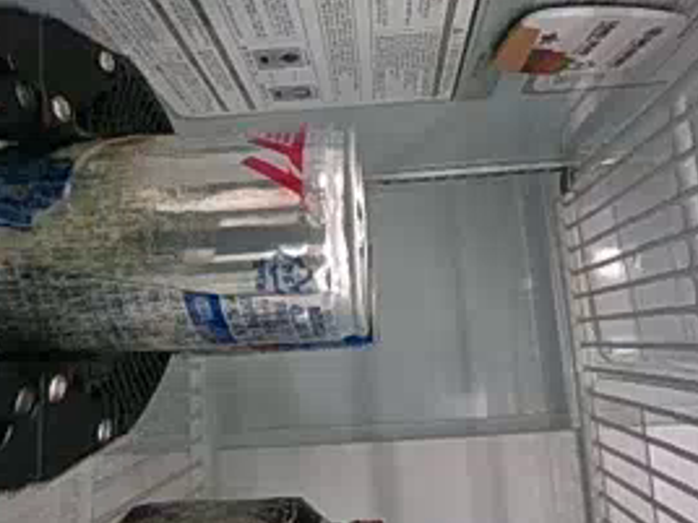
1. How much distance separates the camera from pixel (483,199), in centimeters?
It's 43.7 centimeters away.
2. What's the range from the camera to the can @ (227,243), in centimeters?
Depth: 12.8 centimeters.
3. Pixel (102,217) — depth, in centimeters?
Somewhere near 12.8 centimeters.
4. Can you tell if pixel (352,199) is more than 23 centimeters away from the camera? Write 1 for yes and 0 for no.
0
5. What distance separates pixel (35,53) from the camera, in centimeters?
12.4 centimeters, roughly.
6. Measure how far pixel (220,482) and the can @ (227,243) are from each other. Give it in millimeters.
Somewhere around 335 millimeters.
